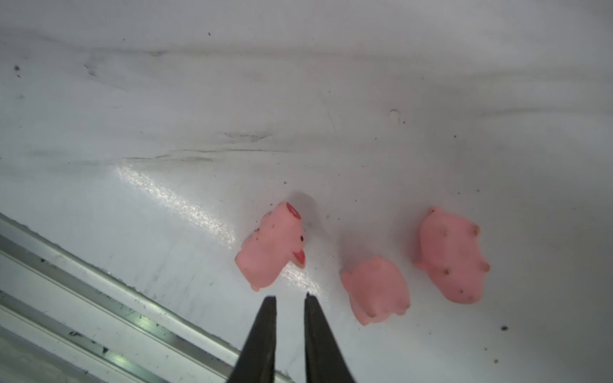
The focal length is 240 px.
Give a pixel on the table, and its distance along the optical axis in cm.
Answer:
[288,82], 14.2 cm

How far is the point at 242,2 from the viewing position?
0.13 m

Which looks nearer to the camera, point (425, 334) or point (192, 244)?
point (192, 244)

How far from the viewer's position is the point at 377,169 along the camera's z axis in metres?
0.16

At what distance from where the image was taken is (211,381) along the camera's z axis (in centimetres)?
16.4

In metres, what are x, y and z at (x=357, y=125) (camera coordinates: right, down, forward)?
(0.032, -0.040, 0.152)

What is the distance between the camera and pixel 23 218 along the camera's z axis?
0.435 ft

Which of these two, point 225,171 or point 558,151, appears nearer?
point 225,171

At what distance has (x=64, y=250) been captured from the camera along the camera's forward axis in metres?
0.14

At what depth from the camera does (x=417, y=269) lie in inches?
6.69

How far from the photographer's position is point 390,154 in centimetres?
15.7

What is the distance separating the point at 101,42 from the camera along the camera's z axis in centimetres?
12.4

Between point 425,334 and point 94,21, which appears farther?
point 425,334

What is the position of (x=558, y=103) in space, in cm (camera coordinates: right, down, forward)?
(16.6, -5.5, 16.7)

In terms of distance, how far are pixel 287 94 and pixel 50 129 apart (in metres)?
0.14

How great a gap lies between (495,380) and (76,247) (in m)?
0.30

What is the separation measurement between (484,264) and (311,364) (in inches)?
4.65

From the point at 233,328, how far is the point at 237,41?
0.17 meters
